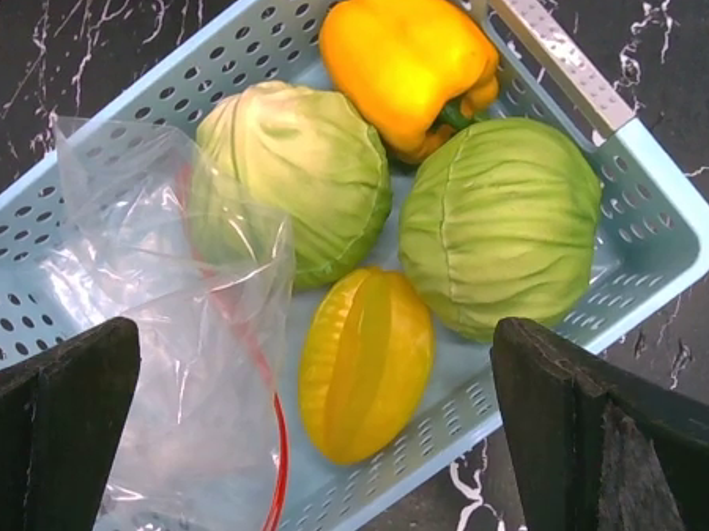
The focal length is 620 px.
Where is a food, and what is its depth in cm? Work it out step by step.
Location: (371, 339)
Edge pixels: (339, 462), (391, 272)
Span in the image = √((391 − 339)² + (462 − 272)²) = 197 px
Real span ≈ 9.4 cm
Depth = focal length × real span / span in the image = 620 × 9.4 / 197 = 29.6 cm
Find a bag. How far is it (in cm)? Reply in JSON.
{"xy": [213, 391], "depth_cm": 27.6}
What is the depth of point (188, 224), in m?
0.28
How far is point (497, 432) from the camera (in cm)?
32.4
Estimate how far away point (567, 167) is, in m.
0.24
